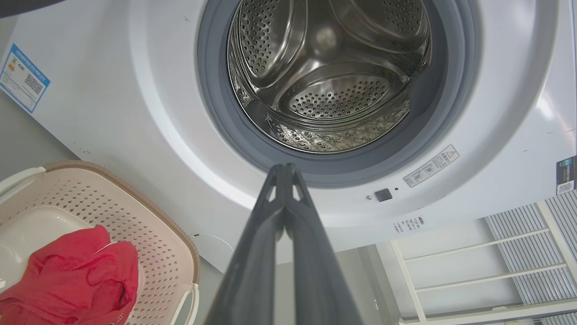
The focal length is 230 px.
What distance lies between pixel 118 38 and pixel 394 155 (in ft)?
1.329

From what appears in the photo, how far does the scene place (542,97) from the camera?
9.81 inches

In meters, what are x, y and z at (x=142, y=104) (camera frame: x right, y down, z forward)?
(-0.215, -0.086, 0.336)

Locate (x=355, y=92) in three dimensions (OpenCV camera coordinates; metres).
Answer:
(0.202, -0.213, 0.704)

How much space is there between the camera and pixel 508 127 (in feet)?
0.923

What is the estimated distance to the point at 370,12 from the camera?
21.63 inches

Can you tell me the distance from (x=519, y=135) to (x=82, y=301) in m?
0.580

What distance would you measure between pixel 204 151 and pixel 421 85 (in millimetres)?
354

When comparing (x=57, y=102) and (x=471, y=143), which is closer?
(x=471, y=143)

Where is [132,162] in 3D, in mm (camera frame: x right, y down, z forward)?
(-280, 1, 413)

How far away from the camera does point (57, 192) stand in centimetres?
35.8

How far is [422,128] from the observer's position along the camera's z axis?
12.36 inches

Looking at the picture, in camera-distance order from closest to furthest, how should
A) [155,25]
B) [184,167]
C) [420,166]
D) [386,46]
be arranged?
[155,25]
[420,166]
[184,167]
[386,46]

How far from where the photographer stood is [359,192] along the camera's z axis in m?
0.399

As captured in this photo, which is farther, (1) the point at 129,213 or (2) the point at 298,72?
(2) the point at 298,72

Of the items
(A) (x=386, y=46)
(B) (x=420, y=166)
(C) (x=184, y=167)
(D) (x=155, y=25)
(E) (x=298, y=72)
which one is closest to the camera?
(D) (x=155, y=25)

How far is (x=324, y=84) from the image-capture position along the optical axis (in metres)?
0.697

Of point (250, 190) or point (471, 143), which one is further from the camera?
point (250, 190)

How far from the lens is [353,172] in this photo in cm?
37.5

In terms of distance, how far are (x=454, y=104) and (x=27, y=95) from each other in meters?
0.649

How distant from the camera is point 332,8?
560mm

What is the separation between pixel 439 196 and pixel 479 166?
70mm
